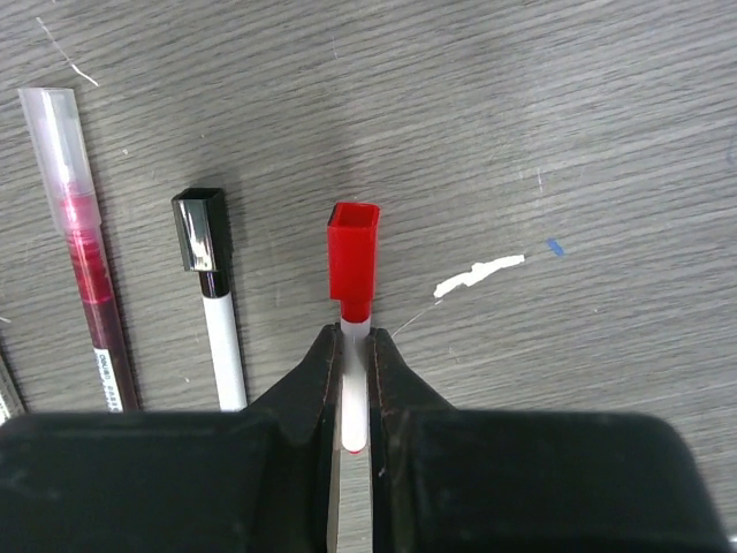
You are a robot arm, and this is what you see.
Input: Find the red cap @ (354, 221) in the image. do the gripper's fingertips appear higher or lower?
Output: lower
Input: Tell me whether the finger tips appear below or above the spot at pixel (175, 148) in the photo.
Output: below
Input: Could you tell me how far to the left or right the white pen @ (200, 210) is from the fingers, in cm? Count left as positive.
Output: +4
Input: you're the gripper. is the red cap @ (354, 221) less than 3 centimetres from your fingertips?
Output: no
